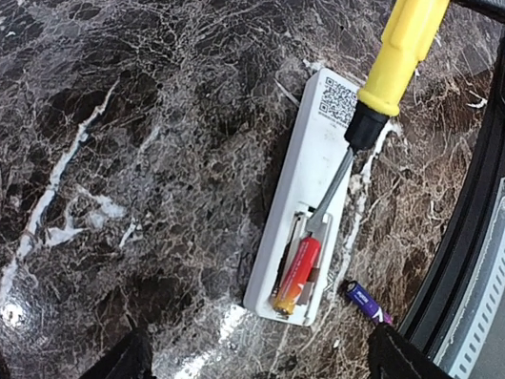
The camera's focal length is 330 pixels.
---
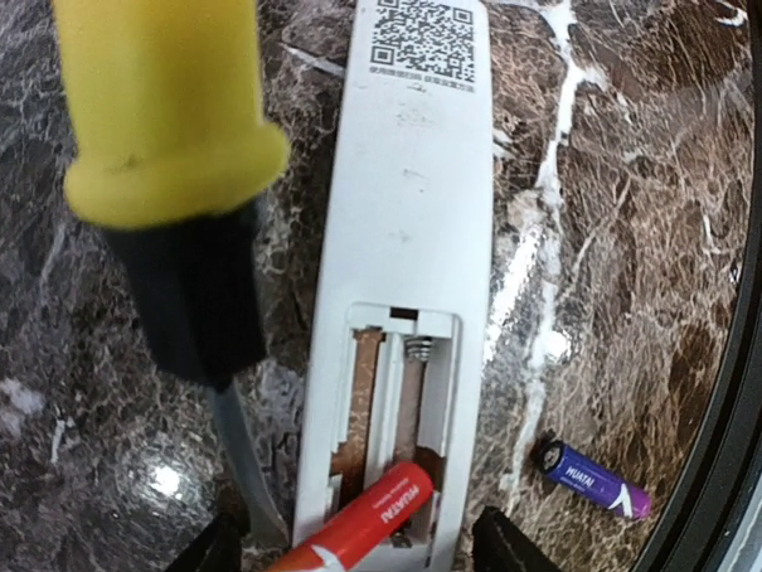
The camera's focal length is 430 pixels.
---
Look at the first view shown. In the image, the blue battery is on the right.
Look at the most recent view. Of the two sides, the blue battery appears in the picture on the right.
